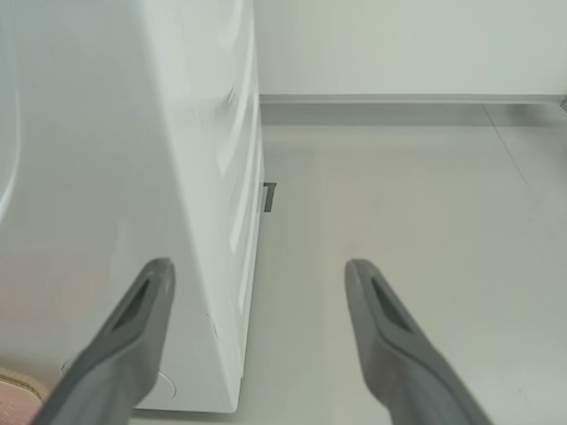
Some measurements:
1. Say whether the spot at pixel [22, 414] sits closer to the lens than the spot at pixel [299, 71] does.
yes
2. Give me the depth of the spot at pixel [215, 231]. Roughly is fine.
12 inches
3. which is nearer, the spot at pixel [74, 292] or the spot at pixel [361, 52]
the spot at pixel [74, 292]
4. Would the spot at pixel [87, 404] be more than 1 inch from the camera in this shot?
yes
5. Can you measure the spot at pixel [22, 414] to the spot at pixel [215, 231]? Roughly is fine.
10 inches
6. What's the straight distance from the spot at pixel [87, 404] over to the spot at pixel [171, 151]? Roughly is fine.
7 inches
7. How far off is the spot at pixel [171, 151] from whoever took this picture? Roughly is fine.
9 inches
